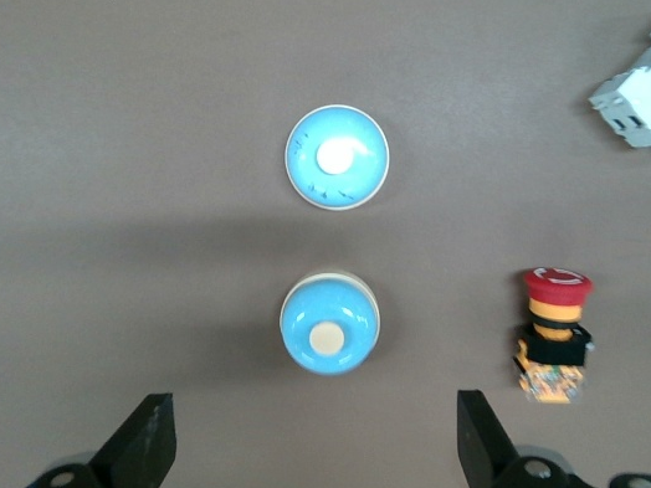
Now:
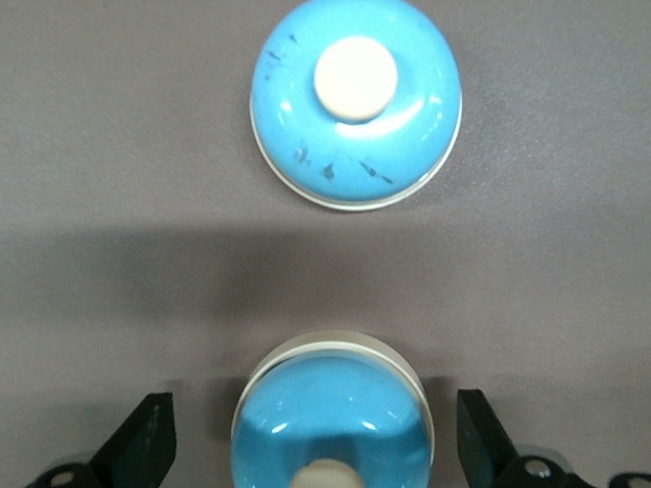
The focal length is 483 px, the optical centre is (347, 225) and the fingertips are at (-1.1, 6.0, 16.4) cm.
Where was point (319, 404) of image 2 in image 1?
[323, 302]
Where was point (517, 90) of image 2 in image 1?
[420, 145]
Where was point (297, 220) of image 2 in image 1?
[310, 214]
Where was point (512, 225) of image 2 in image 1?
[418, 214]
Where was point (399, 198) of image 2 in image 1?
[360, 203]
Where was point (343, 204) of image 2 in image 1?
[333, 207]
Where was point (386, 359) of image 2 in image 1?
[355, 282]
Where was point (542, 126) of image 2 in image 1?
[433, 163]
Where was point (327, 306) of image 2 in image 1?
[326, 257]
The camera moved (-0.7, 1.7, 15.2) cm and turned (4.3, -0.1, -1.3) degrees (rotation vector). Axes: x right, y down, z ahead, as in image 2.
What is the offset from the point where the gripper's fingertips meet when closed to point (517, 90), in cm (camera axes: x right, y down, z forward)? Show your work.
Match in image 1: (420, 145)
Lens distortion: small
Without the rotation = (420, 145) rotated by (-4.3, 0.1, 1.3) degrees = (422, 183)
Disparity in x = 422 - 517 = -95 px
Pixels from centre = 422 - 347 = 75 px
Depth = (focal length · move right - pixels from centre · move ahead) / disparity = (483 · (-0.7) - 75 · 15.2) / (-95) = (-338.1 - 1140) / (-95) = -1478.1 / (-95) = 15.6 cm
Right of the camera = (x - centre x) · depth / focal length = (517 - 347) · 15.6 / 483 = 5.5 cm
Down from the camera = (y - centre y) · depth / focal length = (90 - 225) · 15.6 / 483 = -4.4 cm
Offset = (right, down, depth) - fingertips = (5.5, -4.4, 15.6) - (-1.1, 6.0, 16.4) = (6.6, -10.4, -0.8) cm
Between the fingers? no
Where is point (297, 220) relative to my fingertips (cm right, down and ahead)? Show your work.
Match in image 1: (310, 214)
Lens distortion: small
Without the rotation = (310, 214) rotated by (-4.3, 0.1, 1.3) degrees = (311, 249)
Disparity in y = 249 - 220 = 29 px
Pixels from centre = 249 - 225 = 24 px
Depth = (focal length · move down - pixels from centre · move ahead) / disparity = (483 · 1.7 - 24 · 15.2) / 29 = (821.1 - 364.8) / 29 = 456.3 / 29 = 15.7 cm
Right of the camera = (x - centre x) · depth / focal length = (297 - 347) · 15.7 / 483 = -1.6 cm
Down from the camera = (y - centre y) · depth / focal length = (220 - 225) · 15.7 / 483 = -0.2 cm
Offset = (right, down, depth) - fingertips = (-1.6, -0.2, 15.7) - (-1.1, 6.0, 16.4) = (-0.5, -6.2, -0.7) cm
Between the fingers? no
